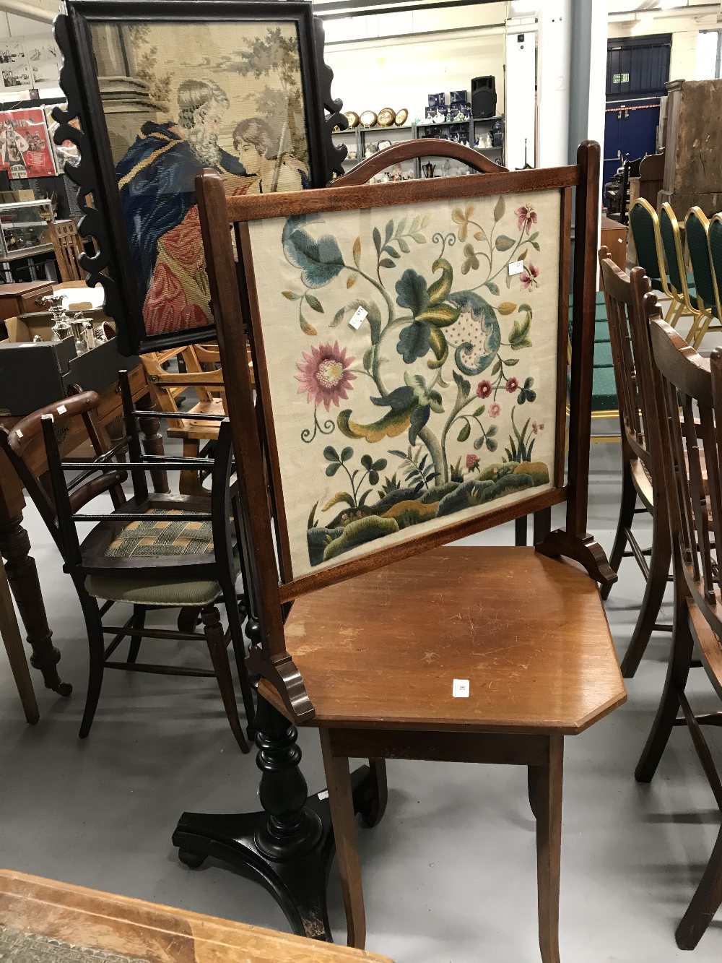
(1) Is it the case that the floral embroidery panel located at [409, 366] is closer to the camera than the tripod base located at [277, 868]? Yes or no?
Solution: Yes
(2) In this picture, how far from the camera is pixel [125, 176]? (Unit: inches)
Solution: Approximately 65.2 in
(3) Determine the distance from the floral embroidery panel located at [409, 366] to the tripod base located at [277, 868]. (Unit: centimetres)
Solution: Approximately 100.7 cm
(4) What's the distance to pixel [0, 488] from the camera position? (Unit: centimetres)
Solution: Approximately 253.5 cm
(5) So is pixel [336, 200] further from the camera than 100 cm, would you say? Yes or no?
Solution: Yes
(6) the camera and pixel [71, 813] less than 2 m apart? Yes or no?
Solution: No
